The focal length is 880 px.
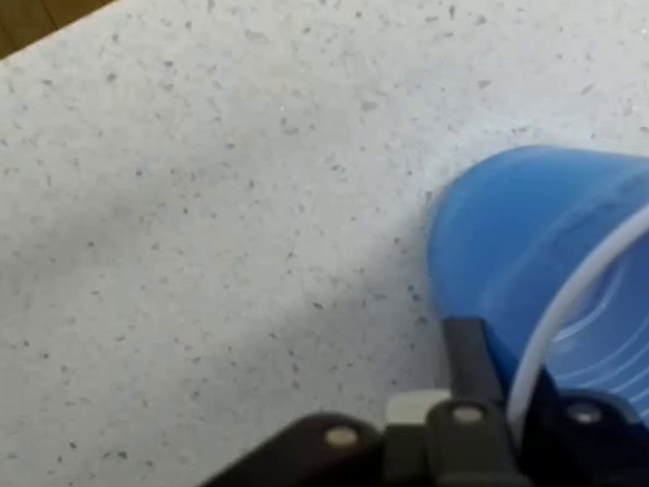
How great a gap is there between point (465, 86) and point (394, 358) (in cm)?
8.2

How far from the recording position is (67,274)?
0.260 metres

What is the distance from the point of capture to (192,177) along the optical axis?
0.252 m

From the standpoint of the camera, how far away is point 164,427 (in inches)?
10.74

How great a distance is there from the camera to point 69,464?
27.7 centimetres

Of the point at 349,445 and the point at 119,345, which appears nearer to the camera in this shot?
the point at 349,445

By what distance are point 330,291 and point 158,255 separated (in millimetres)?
51

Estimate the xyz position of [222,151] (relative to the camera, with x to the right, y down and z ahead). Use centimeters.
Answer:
(-2.9, -2.6, 25.0)

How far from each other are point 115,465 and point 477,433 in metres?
0.184

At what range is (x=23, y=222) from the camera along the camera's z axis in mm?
257

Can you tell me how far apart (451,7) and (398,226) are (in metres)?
0.062

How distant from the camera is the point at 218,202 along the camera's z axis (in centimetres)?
25.4

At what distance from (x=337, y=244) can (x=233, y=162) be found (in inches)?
1.50

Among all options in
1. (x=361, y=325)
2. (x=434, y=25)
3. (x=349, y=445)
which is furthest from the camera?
(x=361, y=325)

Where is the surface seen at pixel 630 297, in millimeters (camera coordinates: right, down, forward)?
(81, 15, 235)

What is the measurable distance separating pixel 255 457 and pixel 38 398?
0.177 m

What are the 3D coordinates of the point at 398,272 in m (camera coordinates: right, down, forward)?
(0.021, 0.009, 0.258)

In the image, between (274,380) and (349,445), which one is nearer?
(349,445)

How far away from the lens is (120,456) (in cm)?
27.6

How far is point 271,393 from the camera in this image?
0.883 feet

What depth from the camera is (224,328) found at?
0.865 feet

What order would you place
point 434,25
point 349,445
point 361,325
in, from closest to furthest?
point 349,445 < point 434,25 < point 361,325

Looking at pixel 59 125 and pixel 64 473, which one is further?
pixel 64 473
